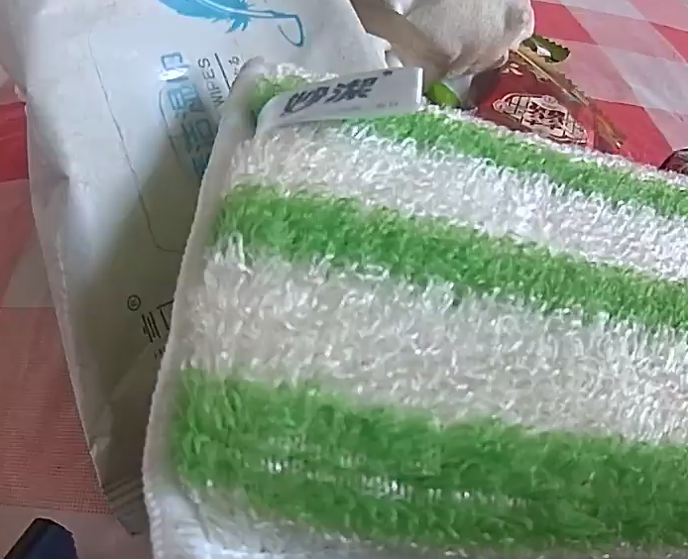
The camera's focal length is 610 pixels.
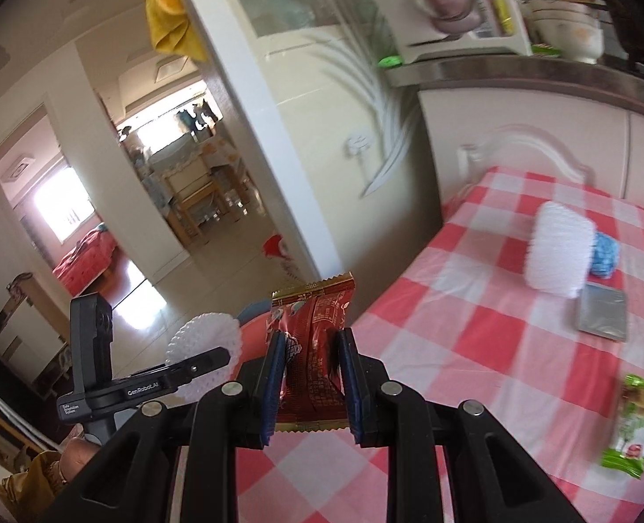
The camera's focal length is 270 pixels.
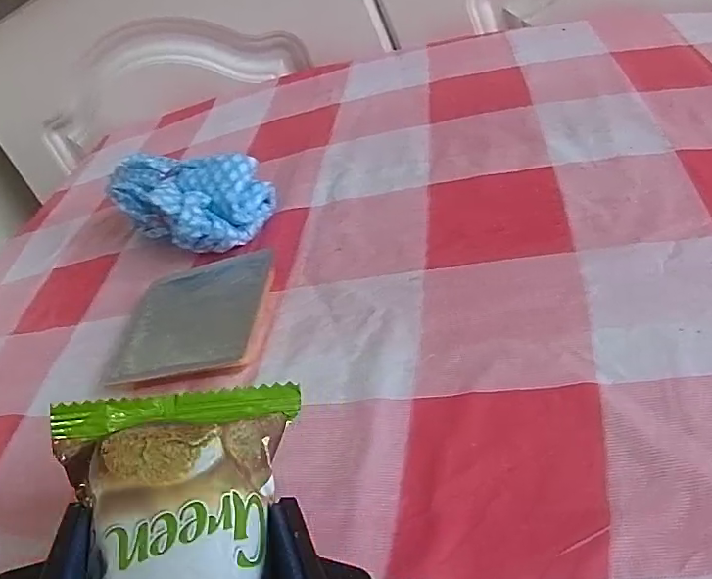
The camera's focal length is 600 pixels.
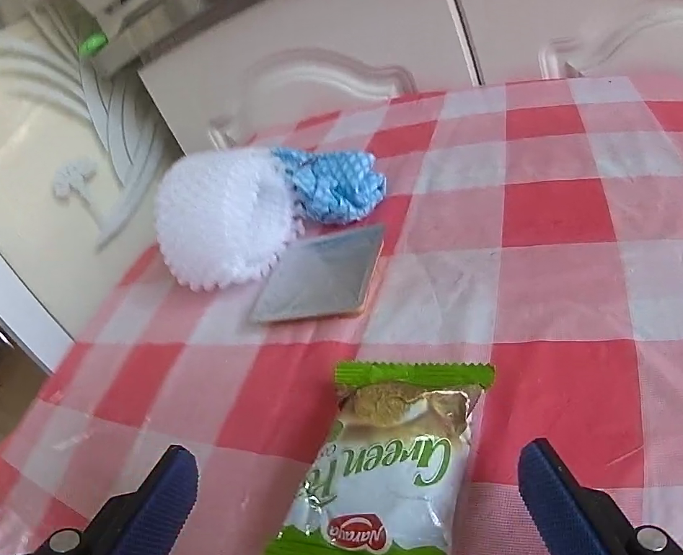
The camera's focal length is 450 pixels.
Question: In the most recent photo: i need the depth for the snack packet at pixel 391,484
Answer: About 11.0 centimetres.

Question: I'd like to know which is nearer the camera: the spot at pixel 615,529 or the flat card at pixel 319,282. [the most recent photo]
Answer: The spot at pixel 615,529.

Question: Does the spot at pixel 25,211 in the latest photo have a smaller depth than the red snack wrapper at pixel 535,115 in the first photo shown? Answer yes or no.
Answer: No.

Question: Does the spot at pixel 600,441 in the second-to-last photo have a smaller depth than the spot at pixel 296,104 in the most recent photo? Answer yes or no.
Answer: Yes.

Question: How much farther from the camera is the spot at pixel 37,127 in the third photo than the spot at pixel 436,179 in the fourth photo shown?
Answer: 23.7 centimetres.

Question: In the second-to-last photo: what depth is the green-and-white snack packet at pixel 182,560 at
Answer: About 8.7 centimetres.

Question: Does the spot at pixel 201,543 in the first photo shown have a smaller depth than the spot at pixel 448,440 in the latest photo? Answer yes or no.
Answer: Yes.

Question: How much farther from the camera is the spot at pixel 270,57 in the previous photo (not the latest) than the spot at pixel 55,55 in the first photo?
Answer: 32.3 centimetres.

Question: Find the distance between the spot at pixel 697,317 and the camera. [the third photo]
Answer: About 16.2 centimetres.

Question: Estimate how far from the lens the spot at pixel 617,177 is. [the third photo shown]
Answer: About 22.1 centimetres.

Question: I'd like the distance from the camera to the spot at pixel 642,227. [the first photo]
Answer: About 9.8 centimetres.

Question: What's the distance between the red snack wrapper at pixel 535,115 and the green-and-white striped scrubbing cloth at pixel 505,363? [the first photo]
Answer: About 11.1 centimetres.

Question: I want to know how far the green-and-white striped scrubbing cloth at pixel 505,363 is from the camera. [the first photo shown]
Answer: About 7.7 centimetres.

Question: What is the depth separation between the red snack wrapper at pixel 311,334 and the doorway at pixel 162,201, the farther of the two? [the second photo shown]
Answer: About 187.8 centimetres.

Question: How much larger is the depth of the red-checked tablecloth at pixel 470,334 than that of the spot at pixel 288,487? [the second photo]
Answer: About 4.9 centimetres.

